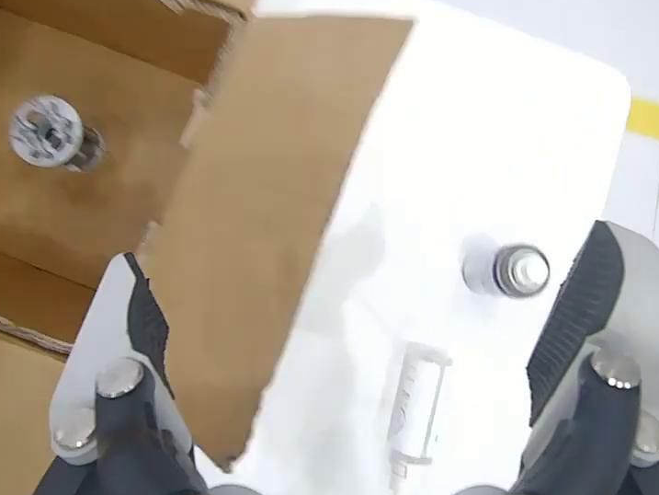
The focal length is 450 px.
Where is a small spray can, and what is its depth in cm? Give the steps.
Position in the image: (519, 268)
Opposite edges: (506, 245), (506, 295)
Size in the image = 295 - 245 = 50 px
Actual size ≈ 4.0 cm
Distance = focal length × actual size / size in the image = 450 × 4.0 / 50 = 36.0 cm
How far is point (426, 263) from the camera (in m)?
0.43
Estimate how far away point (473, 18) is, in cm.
46.8
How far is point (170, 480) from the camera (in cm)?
6.5
